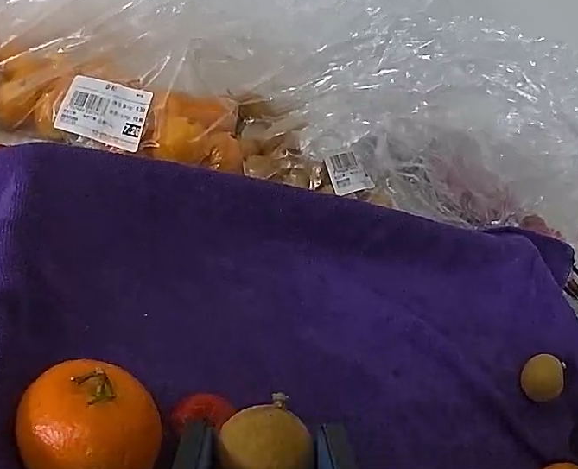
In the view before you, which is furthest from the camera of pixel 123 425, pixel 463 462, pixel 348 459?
pixel 463 462

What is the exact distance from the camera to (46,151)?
218 mm

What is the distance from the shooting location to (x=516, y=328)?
0.32 metres

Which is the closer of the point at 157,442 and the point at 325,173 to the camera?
the point at 157,442

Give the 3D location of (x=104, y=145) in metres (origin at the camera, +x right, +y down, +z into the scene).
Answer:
(-0.106, -0.054, 0.293)

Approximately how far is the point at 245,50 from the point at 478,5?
0.799ft

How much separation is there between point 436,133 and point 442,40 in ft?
0.21

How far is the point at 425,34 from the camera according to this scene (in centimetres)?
32.6

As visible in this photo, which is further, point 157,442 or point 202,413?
point 202,413

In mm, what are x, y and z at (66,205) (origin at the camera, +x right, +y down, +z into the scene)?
(-95, -14, 214)

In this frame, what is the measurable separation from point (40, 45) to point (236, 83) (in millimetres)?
127

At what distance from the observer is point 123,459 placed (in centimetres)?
12.5

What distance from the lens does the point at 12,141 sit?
285 mm

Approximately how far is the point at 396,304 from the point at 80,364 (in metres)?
0.19

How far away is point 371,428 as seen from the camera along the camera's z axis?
208 millimetres

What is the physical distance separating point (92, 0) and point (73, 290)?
191mm

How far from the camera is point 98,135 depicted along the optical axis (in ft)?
0.95

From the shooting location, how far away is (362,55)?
13.49 inches

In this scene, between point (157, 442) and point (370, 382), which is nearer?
point (157, 442)

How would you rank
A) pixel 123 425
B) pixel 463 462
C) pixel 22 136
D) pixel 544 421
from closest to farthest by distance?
1. pixel 123 425
2. pixel 463 462
3. pixel 544 421
4. pixel 22 136

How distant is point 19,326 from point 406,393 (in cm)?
16.9

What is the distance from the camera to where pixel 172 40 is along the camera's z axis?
0.997 ft

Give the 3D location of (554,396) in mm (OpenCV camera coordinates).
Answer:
(152, 87, 264)
